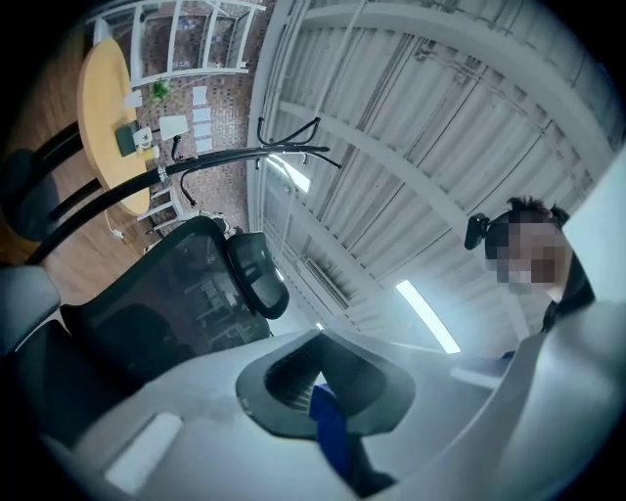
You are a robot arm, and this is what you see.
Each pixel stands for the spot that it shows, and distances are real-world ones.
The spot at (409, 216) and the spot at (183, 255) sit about 200 centimeters from each other.
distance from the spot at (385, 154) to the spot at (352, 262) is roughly 171 centimeters
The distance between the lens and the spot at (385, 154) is 129 centimeters.
